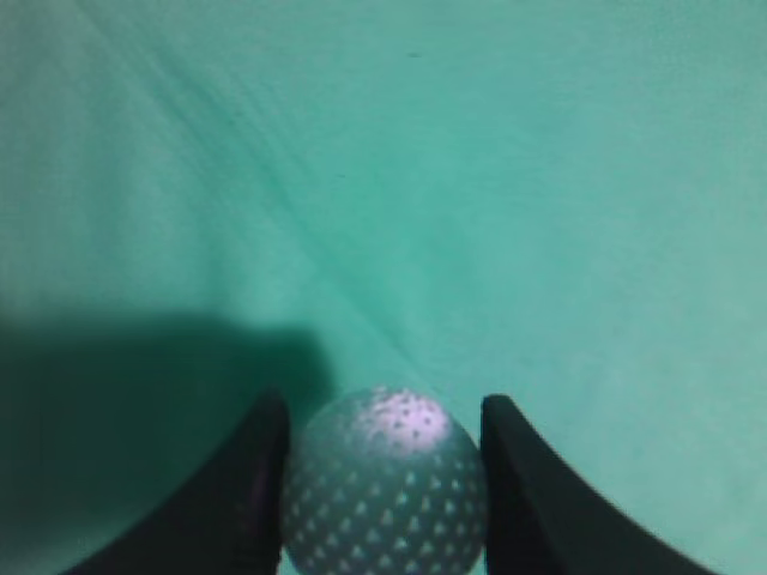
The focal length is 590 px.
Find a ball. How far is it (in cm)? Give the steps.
Position in the image: (385, 484)
Edge pixels: (284, 480), (485, 480)
Span in the image = 485 - 284 = 201 px
True span ≈ 3.4 cm
Depth = focal length * true span / span in the image = 590 * 3.4 / 201 = 10.0 cm
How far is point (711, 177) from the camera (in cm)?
18.5
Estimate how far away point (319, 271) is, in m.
0.182
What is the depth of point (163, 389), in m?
0.177
